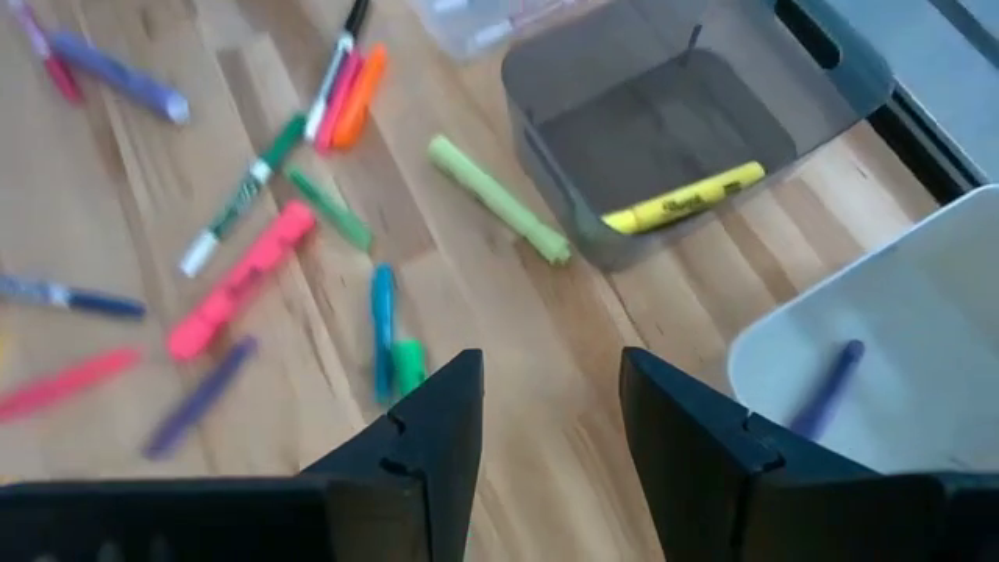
<question>Between the light green marker at (x=497, y=199) and the yellow marker at (x=682, y=199), which would max() with key set to pixel x return, the yellow marker at (x=682, y=199) or the light green marker at (x=497, y=199)?</question>
<answer>The yellow marker</answer>
<question>If a plate must go to the right of both the light green marker at (x=497, y=199) and the yellow marker at (x=682, y=199) in the image, which one must it go beside, the light green marker at (x=497, y=199) or the yellow marker at (x=682, y=199)?</question>
<answer>The yellow marker</answer>
